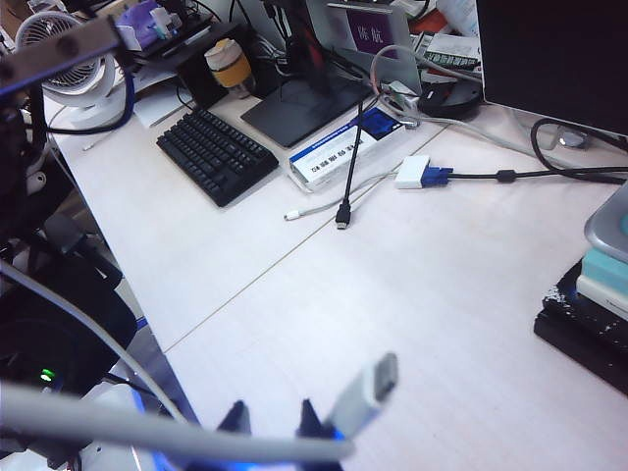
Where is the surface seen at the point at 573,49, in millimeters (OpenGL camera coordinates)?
(188, 137, -331)

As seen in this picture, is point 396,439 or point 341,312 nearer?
point 396,439

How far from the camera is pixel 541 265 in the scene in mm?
497

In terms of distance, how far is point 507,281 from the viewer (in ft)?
1.634

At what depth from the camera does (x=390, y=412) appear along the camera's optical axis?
44.3 cm

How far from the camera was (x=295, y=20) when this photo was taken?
833 millimetres

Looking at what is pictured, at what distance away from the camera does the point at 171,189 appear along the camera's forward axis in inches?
35.53

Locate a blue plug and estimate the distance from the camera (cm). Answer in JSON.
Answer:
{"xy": [434, 176], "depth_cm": 63.7}

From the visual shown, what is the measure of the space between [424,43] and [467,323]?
0.539 meters

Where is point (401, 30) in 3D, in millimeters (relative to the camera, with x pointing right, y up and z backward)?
(135, 334, -736)

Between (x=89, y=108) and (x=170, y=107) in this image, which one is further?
(x=89, y=108)

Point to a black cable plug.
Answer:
[343,217]

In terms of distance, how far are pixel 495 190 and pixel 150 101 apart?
104.4 centimetres

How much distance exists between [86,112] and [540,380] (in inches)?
53.52

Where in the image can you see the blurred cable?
(178,432)

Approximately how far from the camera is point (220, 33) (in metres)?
1.114

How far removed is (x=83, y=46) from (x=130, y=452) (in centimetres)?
50.3

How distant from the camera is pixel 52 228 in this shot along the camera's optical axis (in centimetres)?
125.9

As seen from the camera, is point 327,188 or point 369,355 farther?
point 327,188

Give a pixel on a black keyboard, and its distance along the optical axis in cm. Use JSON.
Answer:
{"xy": [217, 151], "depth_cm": 87.4}

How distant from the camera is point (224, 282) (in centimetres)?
65.8
